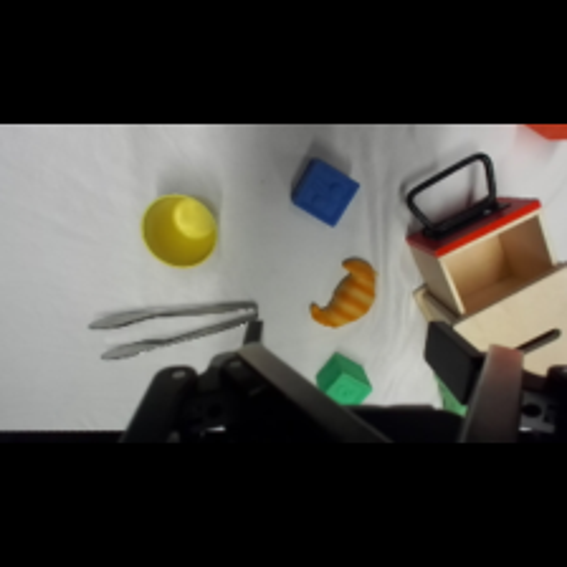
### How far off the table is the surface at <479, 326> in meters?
approximately 0.100m

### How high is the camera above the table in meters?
approximately 0.414m

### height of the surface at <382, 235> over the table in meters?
approximately 0.000m

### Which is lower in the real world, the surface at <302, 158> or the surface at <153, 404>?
the surface at <302, 158>

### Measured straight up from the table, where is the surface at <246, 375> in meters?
approximately 0.330m

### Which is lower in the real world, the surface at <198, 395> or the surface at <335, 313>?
the surface at <335, 313>

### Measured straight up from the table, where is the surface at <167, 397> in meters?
approximately 0.340m

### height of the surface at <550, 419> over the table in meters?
approximately 0.340m

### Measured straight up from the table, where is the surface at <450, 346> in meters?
approximately 0.308m

